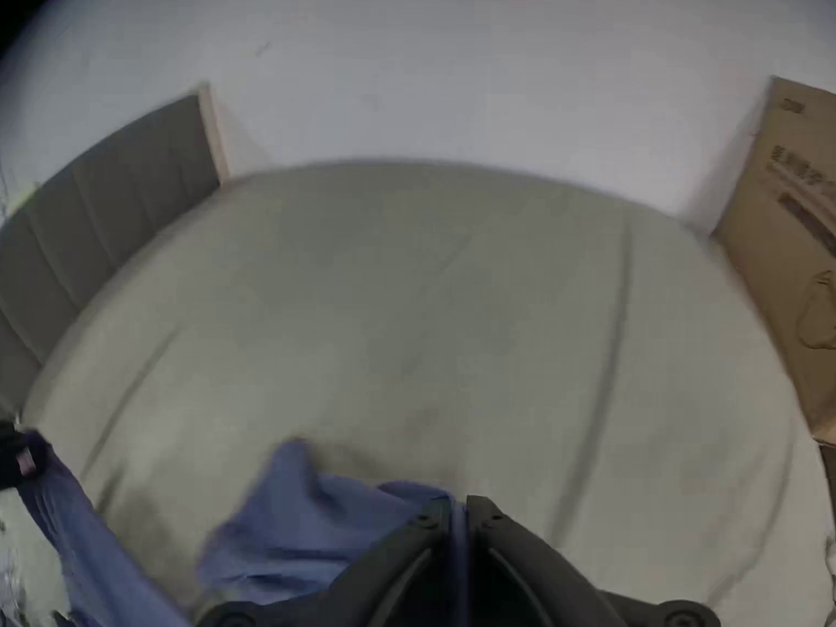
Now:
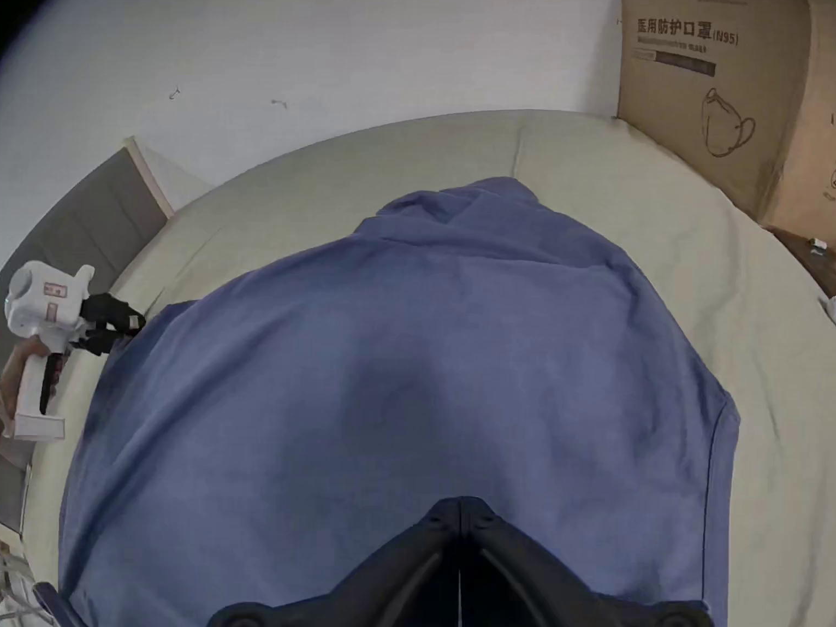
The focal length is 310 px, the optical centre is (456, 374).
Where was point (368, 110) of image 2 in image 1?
[465, 143]
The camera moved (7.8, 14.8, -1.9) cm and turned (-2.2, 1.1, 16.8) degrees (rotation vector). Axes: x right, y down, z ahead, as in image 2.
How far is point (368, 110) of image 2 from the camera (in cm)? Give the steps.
In image 1: (465, 143)
Lens distortion: too large to triangulate
Depth by eye ~ 60.5 cm
